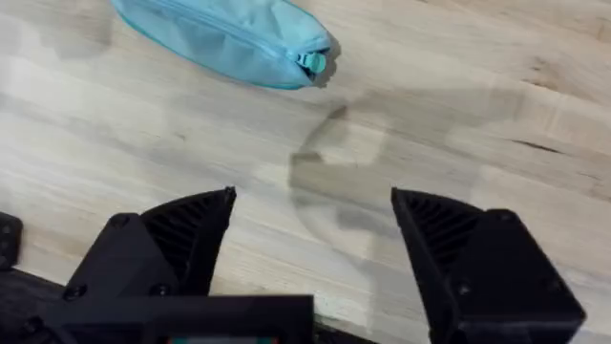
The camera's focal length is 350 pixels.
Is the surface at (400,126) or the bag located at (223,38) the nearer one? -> bag located at (223,38)
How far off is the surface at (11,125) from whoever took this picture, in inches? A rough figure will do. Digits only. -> 17
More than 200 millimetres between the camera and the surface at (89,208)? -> yes
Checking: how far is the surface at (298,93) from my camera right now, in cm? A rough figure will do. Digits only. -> 38
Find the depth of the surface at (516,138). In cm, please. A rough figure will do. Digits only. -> 37
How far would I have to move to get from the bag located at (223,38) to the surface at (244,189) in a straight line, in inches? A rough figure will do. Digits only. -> 7
